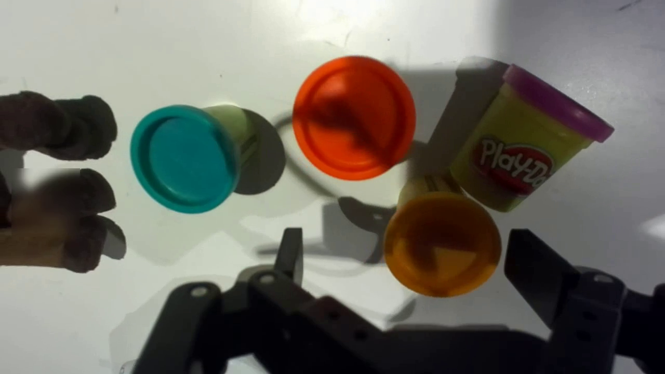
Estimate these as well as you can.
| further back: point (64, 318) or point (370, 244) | Point (64, 318). |
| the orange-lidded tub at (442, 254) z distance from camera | 0.17m. |
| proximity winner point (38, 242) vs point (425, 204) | Point (425, 204). |
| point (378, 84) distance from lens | 0.15m. |
